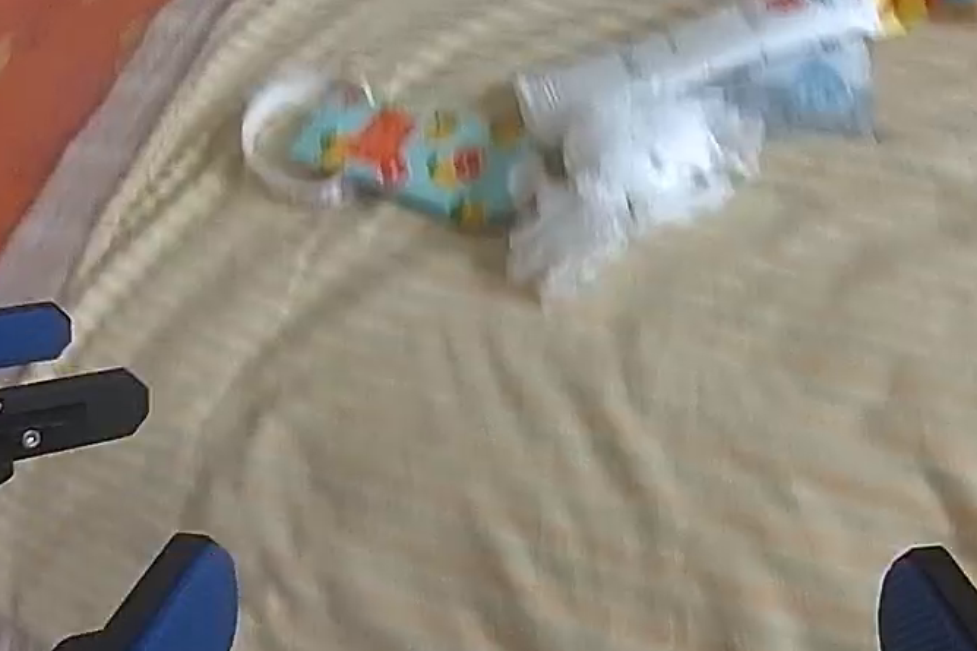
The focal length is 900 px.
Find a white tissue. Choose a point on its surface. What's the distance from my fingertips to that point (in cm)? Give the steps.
Where the fingertips would meet: at (556, 543), depth ≈ 12.9 cm
White tissue: at (644, 158), depth ≈ 28.1 cm
Ahead = object depth − fingertip depth = 28.1 − 12.9 = 15.2 cm
Right of the fingertips ≈ 2.9 cm
Down from the fingertips ≈ -7.9 cm
Distance = √(ahead² + right² + down²) = √(15.2² + 2.9² + (-7.9)²) = 17.4 cm
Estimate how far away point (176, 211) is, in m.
0.36
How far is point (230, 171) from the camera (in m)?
0.37
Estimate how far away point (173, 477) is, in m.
0.29
